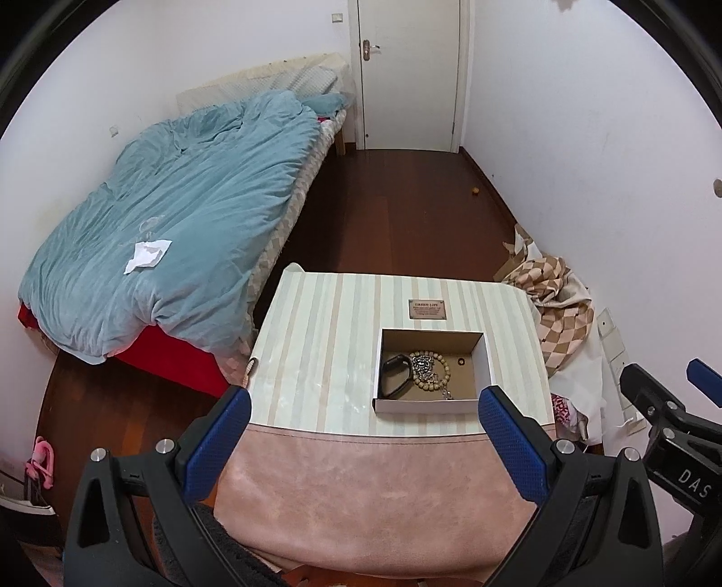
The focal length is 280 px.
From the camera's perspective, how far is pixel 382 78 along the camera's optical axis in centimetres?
166.3

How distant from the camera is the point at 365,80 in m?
1.679

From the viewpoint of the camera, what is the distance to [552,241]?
102.8 centimetres

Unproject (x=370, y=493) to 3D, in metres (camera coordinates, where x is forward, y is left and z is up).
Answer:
(0.346, -0.011, -0.280)

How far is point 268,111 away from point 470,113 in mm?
1599

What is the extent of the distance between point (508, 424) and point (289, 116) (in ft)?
5.122

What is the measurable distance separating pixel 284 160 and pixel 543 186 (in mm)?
1149

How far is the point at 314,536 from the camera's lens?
0.301 meters

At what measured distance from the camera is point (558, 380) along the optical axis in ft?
2.337

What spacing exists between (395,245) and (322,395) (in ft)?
3.425

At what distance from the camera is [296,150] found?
880 mm

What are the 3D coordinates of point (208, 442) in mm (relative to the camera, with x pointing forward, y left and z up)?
(72, 50, -44)

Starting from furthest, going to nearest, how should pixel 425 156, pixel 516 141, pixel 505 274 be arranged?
pixel 425 156 → pixel 516 141 → pixel 505 274

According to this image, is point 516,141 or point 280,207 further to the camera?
point 516,141

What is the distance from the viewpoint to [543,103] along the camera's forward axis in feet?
2.686

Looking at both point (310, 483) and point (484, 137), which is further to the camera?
point (484, 137)

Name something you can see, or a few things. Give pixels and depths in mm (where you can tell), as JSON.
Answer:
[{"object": "blue duvet", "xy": [181, 217]}, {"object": "silver chain", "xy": [422, 365]}, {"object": "small dark ring", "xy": [460, 361]}, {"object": "desk", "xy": [316, 325], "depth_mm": 538}, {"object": "black band", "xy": [397, 375]}, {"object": "shallow cardboard box", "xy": [431, 404], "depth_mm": 378}]

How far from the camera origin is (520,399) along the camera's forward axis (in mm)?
421
